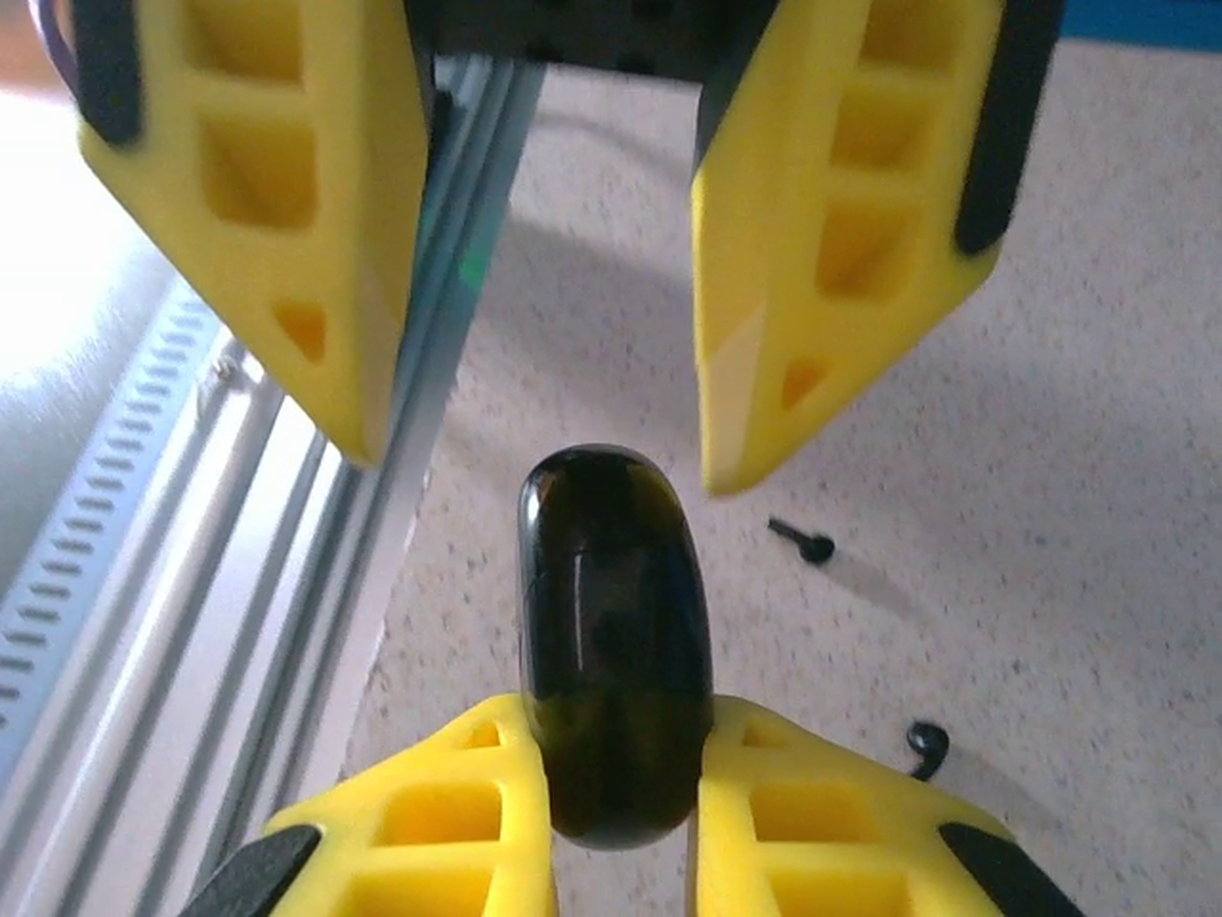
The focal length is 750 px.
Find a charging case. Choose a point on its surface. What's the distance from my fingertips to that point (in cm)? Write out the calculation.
Where the fingertips would meet: at (624, 744), depth ~ 9.3 cm
Charging case: at (613, 642), depth ~ 7.7 cm
Forward = object depth - fingertip depth = 7.7 - 9.3 = -1.6 cm
Right of the fingertips ~ -0.1 cm
Down from the fingertips ~ -1.6 cm
Distance = sqrt(forward**2 + right**2 + down**2) = sqrt((-1.6)**2 + (-0.1)**2 + (-1.6)**2) = 2.3 cm
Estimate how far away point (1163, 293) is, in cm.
42.4
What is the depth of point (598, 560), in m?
0.08
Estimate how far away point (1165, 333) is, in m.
0.41
